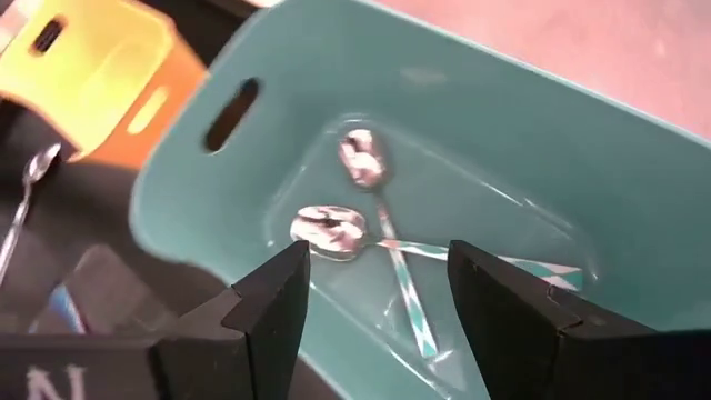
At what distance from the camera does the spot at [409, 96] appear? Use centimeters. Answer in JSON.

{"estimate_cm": 25.3}

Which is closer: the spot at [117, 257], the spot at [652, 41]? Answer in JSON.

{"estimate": "spot at [117, 257]"}

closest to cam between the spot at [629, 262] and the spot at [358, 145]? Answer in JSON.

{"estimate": "spot at [629, 262]"}

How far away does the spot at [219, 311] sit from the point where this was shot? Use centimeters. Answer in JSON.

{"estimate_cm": 6.4}

